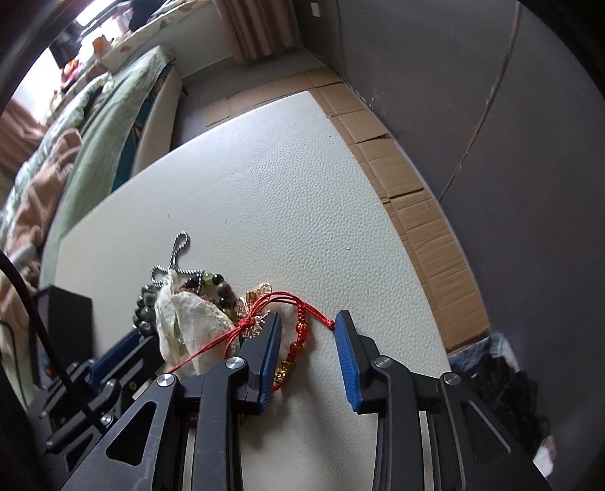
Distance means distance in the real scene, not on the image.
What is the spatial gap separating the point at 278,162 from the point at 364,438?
19.6 cm

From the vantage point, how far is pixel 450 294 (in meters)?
0.512

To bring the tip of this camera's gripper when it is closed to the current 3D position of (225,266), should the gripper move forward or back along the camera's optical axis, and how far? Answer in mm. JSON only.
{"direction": "forward", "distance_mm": 21}

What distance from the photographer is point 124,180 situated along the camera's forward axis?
45.5 cm

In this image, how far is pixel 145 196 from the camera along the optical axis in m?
0.193

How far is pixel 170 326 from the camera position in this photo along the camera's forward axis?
4.37 inches

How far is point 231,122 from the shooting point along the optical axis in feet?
0.656

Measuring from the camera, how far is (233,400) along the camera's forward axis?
0.063m

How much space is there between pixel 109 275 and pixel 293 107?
24.7 centimetres

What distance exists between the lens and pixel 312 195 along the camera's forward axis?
0.153 m

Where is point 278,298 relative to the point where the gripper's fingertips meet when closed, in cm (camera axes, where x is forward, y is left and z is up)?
(0.3, 1.7, 1.5)

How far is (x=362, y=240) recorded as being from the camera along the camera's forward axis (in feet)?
0.446

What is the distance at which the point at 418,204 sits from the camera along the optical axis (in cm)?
60.3

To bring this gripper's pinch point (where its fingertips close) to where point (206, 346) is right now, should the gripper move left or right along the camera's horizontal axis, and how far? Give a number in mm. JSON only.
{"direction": "left", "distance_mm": 53}

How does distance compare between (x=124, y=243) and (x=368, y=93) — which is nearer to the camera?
(x=124, y=243)

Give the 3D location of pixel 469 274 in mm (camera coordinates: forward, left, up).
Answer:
(518, -440, -38)

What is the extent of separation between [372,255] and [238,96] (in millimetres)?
1237

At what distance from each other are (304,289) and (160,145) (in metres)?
0.886

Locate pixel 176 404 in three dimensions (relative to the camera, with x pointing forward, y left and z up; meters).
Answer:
(0.059, 0.044, -0.049)

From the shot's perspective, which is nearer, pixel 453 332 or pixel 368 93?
pixel 453 332

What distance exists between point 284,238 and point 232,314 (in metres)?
0.058

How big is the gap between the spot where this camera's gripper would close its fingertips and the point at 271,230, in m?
0.064

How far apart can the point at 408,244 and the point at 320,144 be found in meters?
0.485

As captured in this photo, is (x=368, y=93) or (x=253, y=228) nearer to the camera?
(x=253, y=228)

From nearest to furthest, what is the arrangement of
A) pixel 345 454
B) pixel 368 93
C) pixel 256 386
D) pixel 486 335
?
pixel 256 386 → pixel 345 454 → pixel 486 335 → pixel 368 93

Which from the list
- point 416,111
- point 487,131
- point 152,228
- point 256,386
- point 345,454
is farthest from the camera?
point 416,111

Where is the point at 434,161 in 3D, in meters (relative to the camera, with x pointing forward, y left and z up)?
(0.532, -0.355, 0.273)
